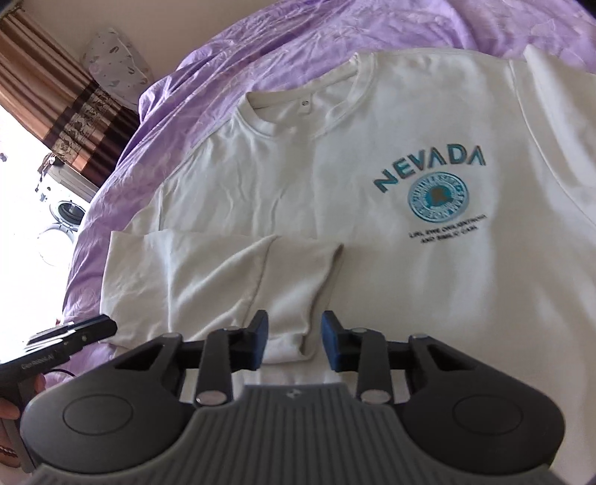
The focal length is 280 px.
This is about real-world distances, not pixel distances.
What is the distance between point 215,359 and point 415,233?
15.6 cm

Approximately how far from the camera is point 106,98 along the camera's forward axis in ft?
4.264

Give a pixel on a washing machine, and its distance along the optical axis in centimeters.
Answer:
(67, 212), 168.6 centimeters

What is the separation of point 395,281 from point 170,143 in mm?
438

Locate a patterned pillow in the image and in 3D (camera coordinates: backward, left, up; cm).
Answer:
(115,59), at (-118.1, 114.2, 121.3)

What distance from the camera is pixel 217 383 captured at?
6.3 centimetres

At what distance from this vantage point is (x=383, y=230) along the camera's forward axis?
0.639 feet

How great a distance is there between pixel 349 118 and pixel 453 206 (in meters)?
0.145

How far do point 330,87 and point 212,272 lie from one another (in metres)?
0.250

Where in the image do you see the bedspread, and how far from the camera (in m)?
(223, 56), 0.512 m

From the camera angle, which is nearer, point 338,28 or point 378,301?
point 378,301

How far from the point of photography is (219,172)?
319 mm

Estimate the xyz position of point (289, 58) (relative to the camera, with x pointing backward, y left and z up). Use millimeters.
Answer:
(-381, 9, 316)

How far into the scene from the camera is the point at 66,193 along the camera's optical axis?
149.9 cm

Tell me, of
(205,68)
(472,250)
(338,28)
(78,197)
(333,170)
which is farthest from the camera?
(78,197)

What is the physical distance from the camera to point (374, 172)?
221 mm

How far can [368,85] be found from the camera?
0.260 m

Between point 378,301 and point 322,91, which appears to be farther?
point 322,91

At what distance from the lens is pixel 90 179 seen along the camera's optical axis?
122.9 centimetres

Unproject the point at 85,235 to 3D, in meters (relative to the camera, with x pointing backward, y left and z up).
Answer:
(-0.442, 0.416, 0.030)
